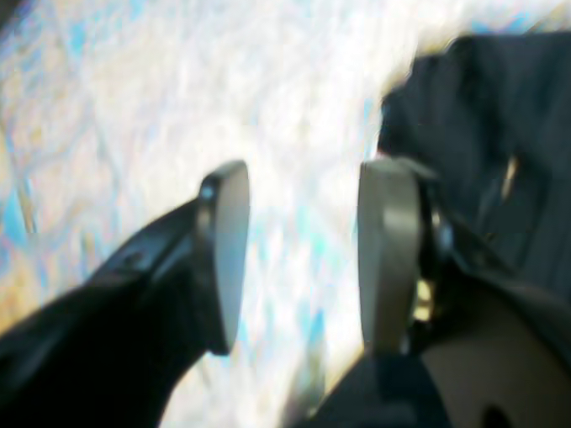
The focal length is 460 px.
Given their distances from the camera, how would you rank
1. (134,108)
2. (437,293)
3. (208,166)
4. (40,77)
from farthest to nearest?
(40,77) → (134,108) → (208,166) → (437,293)

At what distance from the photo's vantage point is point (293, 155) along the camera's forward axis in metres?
0.312

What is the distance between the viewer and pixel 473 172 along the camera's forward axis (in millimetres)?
245

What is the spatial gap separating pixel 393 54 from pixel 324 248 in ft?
0.531

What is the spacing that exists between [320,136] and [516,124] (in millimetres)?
123

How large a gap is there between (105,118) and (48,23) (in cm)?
24.3

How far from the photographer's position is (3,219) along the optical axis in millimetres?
401

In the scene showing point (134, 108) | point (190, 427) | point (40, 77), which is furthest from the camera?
point (40, 77)

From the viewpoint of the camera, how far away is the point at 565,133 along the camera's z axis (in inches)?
9.70

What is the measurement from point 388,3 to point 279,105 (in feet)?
0.407

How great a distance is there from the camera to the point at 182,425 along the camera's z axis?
0.789ft

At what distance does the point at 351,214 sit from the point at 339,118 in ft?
0.262

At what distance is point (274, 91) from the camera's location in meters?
0.355

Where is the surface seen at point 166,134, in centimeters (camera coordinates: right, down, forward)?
(-9.5, -6.4, 37.8)

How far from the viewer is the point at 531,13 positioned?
0.303m

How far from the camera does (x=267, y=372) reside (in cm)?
23.8

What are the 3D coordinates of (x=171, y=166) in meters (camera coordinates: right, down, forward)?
(-0.085, -0.036, 0.353)

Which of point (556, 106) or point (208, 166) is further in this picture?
point (208, 166)

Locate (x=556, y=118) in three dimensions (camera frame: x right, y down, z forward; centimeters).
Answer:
(15.7, -5.5, 25.3)

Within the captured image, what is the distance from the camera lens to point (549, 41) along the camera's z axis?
28.1cm

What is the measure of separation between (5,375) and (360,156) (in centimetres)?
25.3

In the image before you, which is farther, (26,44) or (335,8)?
(26,44)
